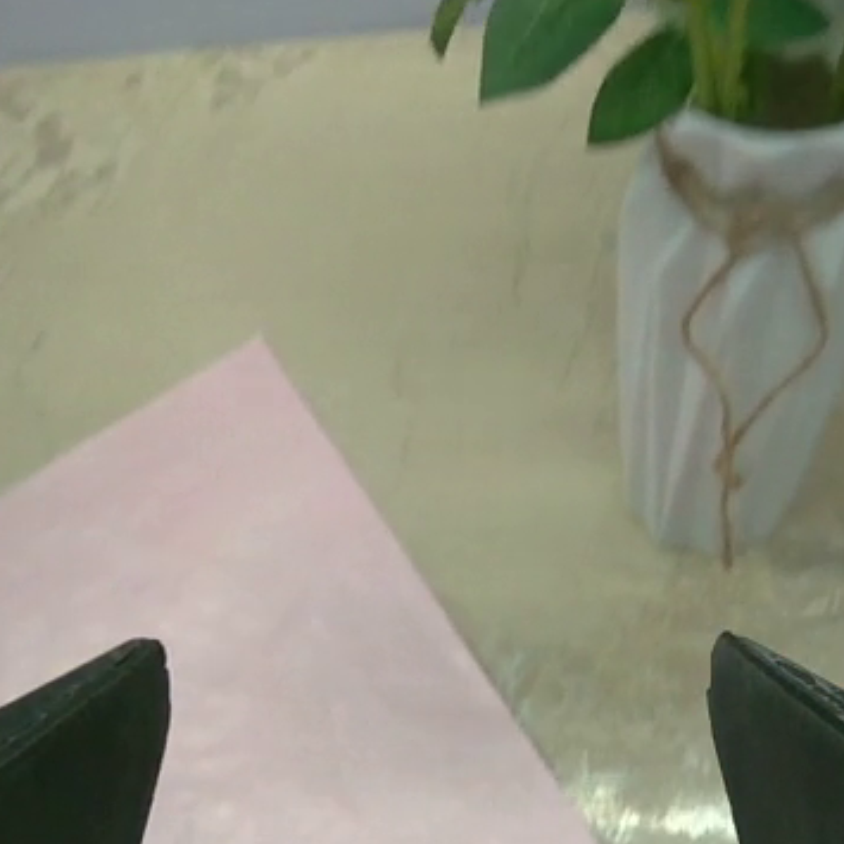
### What's the spacing between the jaw tips and the vase at [754, 231] in inches?
6.1 inches

